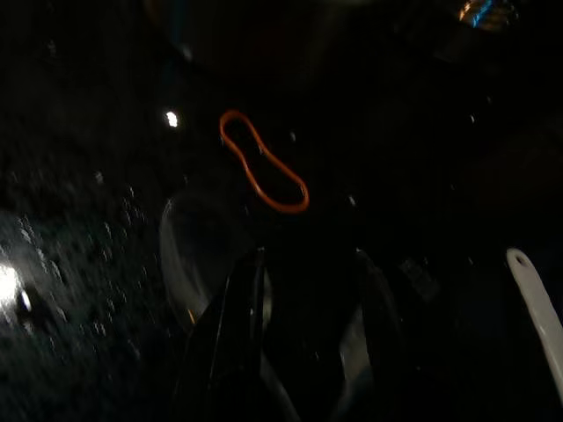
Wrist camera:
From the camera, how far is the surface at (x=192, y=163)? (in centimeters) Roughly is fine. roughly 17 centimeters
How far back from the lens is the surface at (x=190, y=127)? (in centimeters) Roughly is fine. roughly 18 centimeters
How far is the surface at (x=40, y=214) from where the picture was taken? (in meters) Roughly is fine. roughly 0.14 meters
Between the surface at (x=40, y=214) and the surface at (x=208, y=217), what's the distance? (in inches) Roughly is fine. roughly 3 inches
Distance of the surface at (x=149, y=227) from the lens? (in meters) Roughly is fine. roughly 0.15 meters
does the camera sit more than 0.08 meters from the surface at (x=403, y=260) yes
